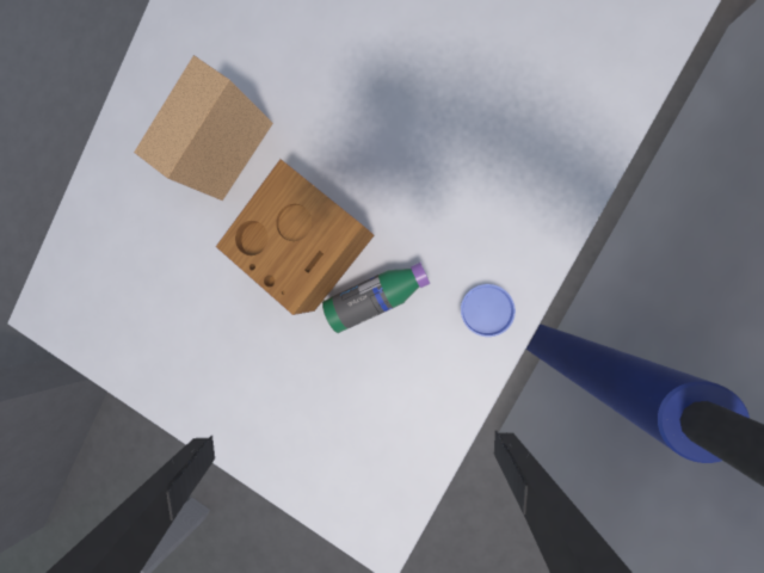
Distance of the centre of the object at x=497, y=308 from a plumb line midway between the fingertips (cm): 9
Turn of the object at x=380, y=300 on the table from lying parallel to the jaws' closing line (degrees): 24
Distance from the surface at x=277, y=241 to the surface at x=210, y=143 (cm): 15
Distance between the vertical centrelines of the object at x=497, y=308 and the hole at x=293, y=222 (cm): 25
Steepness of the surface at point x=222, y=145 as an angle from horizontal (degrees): 90
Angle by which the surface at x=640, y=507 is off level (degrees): 90
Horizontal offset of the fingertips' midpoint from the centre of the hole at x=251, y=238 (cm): 22
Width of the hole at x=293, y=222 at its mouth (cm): 4
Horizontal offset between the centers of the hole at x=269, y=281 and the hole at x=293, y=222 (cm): 7
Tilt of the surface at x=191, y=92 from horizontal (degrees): 0
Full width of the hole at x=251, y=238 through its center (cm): 4
